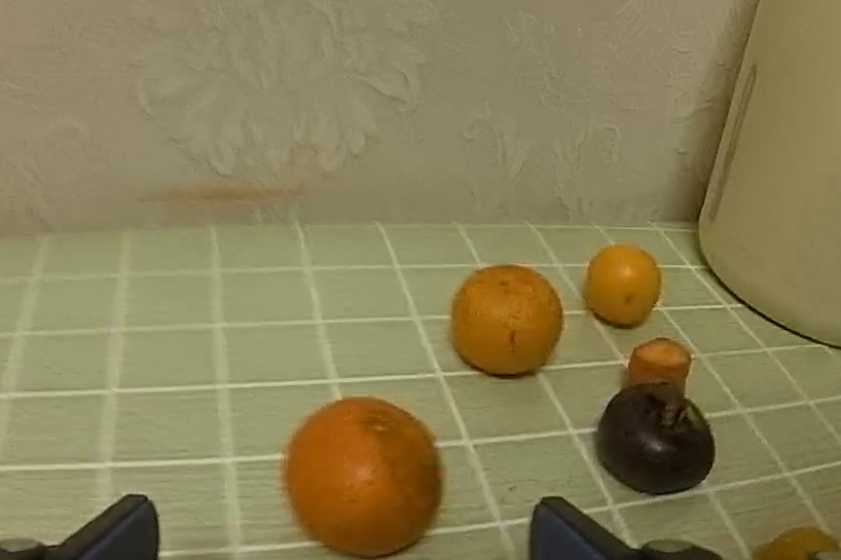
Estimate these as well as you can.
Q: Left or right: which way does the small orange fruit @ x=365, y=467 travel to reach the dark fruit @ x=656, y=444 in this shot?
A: right
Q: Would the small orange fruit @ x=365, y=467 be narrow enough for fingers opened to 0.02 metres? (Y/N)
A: N
